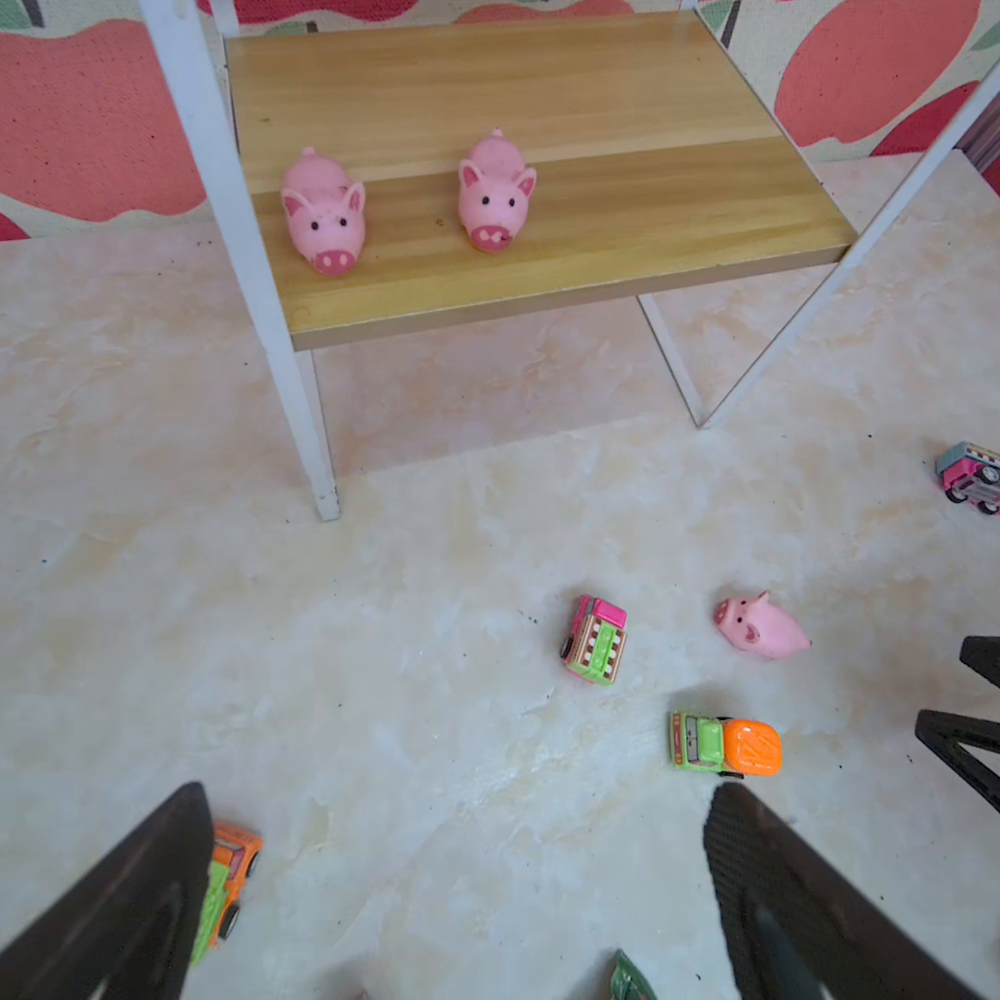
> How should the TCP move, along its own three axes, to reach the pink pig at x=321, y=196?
53 millimeters left, 85 millimeters up, 187 millimeters forward
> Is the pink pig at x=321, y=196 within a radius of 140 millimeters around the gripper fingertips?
no
